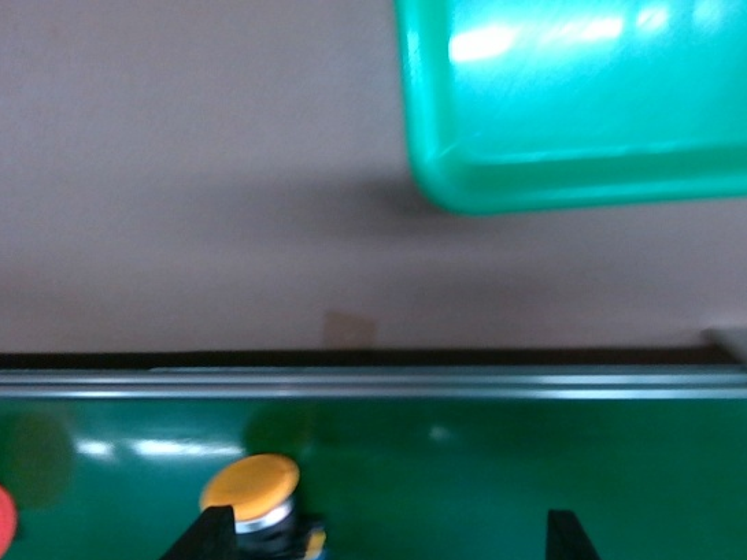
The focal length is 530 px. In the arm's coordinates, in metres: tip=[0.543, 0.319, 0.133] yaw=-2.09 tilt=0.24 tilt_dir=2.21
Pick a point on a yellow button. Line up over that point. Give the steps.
Yellow button: at (252, 485)
Where the gripper would land: (419, 416)
Error right in the image ≈ -0.071 m
Error up in the image ≈ -0.028 m
Image right, in the arm's axes = (cos(yaw), sin(yaw)) = (cos(-2.09), sin(-2.09)) = (-0.496, -0.868)
Image up, in the arm's axes = (-sin(yaw), cos(yaw)) = (0.868, -0.496)
Move = error right × image right + error up × image up = -0.071 × (-0.496, -0.868) + (-0.028) × (0.868, -0.496) = (0.011, 0.076) m
Goal = tip + move = (0.543, 0.319) + (0.011, 0.076) = (0.554, 0.395) m
Distance to move = √(0.011² + 0.076²) = 0.077 m
Already lined up (within 0.02 m)? 0.077 ≥ 0.02, so no
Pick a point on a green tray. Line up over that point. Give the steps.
Green tray: at (547, 103)
Where the gripper would land: (419, 416)
Error right in the image ≈ 0.055 m
Error up in the image ≈ 0.128 m
Image right, in the arm's axes = (cos(yaw), sin(yaw)) = (cos(-2.09), sin(-2.09)) = (-0.496, -0.868)
Image up, in the arm's axes = (-sin(yaw), cos(yaw)) = (0.868, -0.496)
Move = error right × image right + error up × image up = 0.055 × (-0.496, -0.868) + 0.128 × (0.868, -0.496) = (0.084, -0.111) m
Goal = tip + move = (0.543, 0.319) + (0.084, -0.111) = (0.627, 0.208) m
Distance to move = √(0.084² + (-0.111)²) = 0.139 m
Already lined up (within 0.02 m)? 0.139 ≥ 0.02, so no
